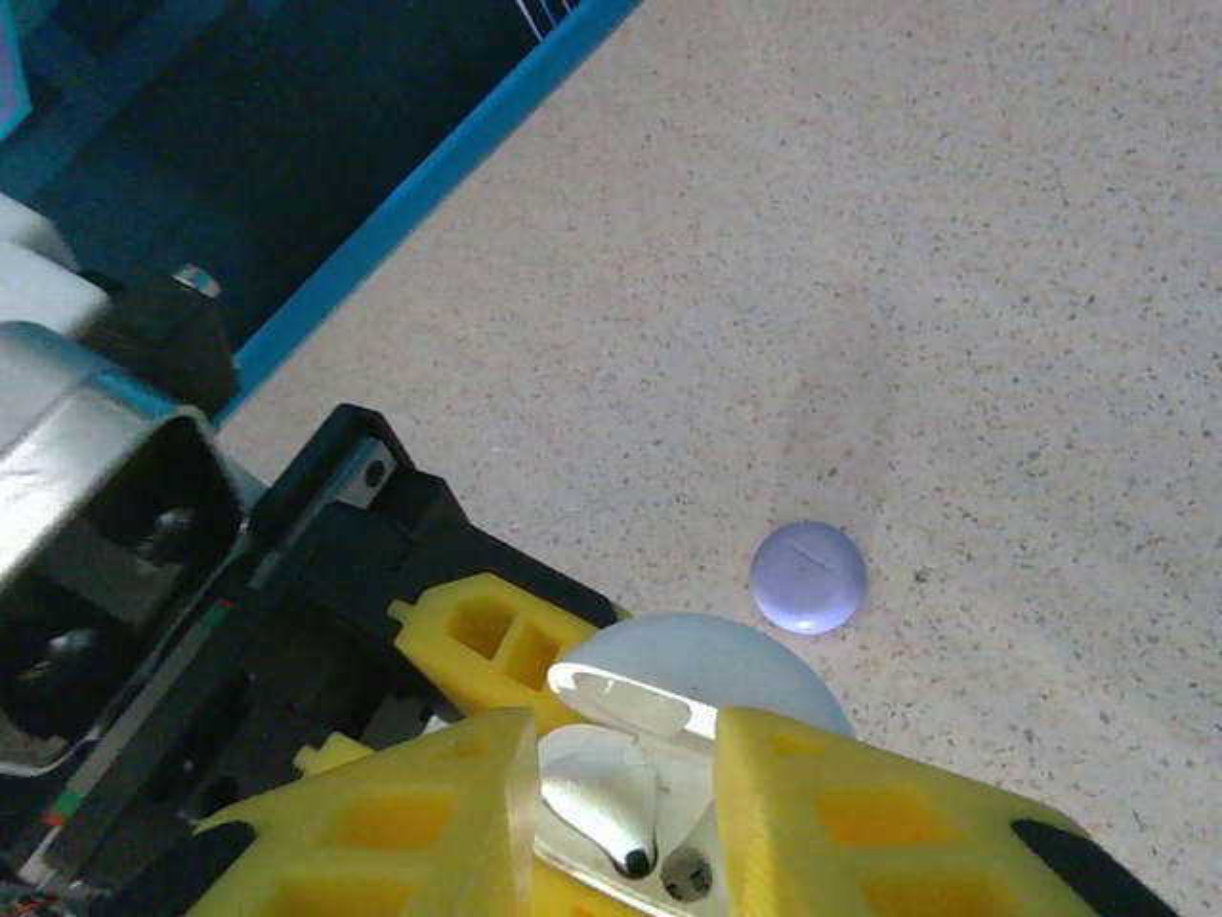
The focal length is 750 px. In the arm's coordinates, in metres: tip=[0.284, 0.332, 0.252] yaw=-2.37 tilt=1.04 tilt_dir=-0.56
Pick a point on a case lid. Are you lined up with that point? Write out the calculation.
Case lid: pixel (716, 669)
Going straight down, the gripper lands at: (675, 767)
Gap right in the image ≈ 0.009 m
Gap up in the image ≈ 0.011 m
Image right, in the arm's axes = (cos(yaw), sin(yaw)) = (cos(-2.37), sin(-2.37)) = (-0.717, -0.697)
Image up, in the arm's axes = (-sin(yaw), cos(yaw)) = (0.697, -0.717)
Move = gap right × image right + gap up × image up = 0.009 × (-0.717, -0.697) + 0.011 × (0.697, -0.717) = (0.001, -0.014) m
Target = tip + move = (0.284, 0.332) + (0.001, -0.014) = (0.285, 0.318) m
Length of the move = √(0.001² + (-0.014)²) = 0.014 m
Lined up (within 0.02 m)? 0.014 < 0.02, so yes
